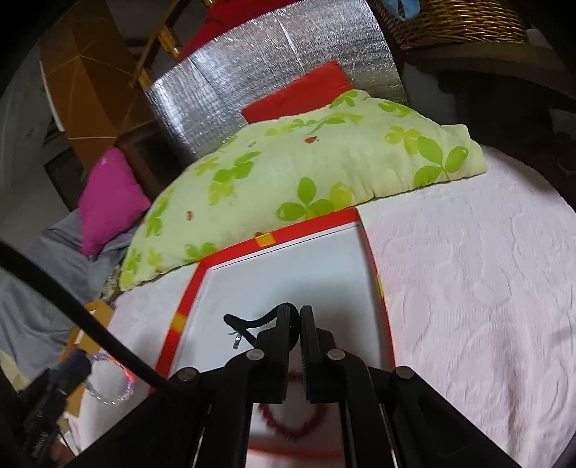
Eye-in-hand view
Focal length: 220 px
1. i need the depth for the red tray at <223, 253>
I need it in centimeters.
35.2 cm or so.
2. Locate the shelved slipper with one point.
I can't tell, because I don't see any shelved slipper.
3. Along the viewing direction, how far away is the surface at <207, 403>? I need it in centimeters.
The depth is 6.6 cm.
